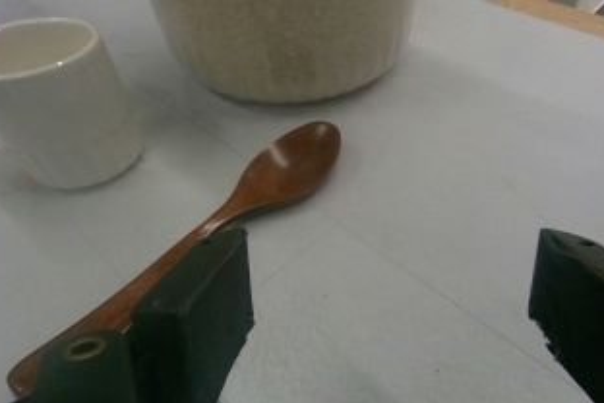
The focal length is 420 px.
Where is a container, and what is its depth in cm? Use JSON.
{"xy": [270, 51], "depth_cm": 23.3}
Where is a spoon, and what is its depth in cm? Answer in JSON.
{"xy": [287, 171], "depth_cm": 22.1}
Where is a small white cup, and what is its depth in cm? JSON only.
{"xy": [33, 72], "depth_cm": 17.8}
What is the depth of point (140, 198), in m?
0.23
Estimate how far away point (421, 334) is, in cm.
17.6
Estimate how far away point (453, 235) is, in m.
0.21
